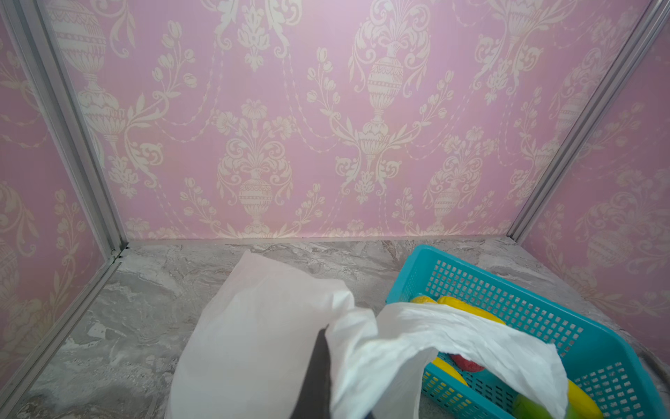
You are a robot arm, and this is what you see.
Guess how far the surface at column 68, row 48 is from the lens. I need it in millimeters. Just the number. 398
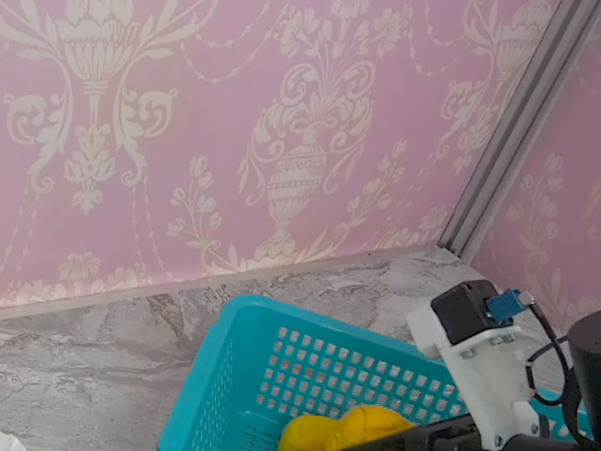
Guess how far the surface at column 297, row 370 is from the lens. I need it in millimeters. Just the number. 567
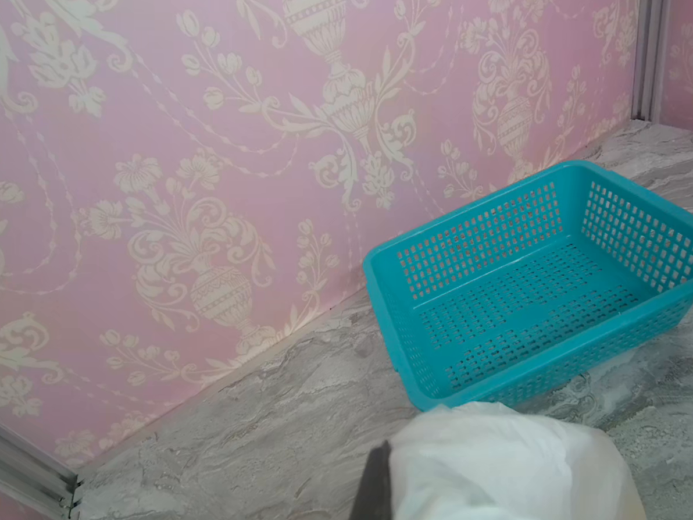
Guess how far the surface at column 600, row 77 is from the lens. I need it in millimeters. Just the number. 705
